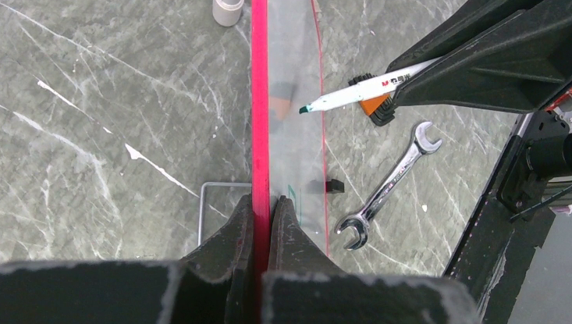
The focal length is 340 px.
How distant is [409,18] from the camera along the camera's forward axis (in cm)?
52.0

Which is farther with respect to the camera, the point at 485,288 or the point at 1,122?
the point at 485,288

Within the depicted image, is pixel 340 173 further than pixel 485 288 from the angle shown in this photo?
No

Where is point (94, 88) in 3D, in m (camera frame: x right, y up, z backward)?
(-0.213, 0.082, -0.373)

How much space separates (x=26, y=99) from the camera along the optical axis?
1.154ft

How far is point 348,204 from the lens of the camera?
442 mm

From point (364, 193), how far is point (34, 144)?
38.6 cm

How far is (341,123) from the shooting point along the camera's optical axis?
1.499 feet

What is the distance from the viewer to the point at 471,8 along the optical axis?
163 mm

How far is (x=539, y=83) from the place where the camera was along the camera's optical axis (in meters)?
0.177

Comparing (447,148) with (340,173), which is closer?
(340,173)

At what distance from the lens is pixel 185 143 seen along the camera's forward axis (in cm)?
39.3

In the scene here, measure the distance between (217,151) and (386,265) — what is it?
0.266 m

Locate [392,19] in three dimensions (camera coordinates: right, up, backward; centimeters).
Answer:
(16.1, 21.6, -51.0)

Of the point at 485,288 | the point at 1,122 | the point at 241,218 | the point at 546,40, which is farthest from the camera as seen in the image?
the point at 485,288

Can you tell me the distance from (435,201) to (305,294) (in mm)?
500

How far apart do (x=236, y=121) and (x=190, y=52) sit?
10.1cm

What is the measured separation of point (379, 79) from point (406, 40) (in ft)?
1.291

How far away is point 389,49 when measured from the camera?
1.641 feet

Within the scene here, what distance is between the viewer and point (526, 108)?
7.22 inches

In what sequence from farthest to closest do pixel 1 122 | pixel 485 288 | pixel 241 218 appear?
pixel 485 288, pixel 1 122, pixel 241 218

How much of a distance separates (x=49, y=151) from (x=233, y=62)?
0.752 ft

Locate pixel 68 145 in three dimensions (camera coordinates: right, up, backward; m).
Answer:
(-0.233, 0.018, -0.357)
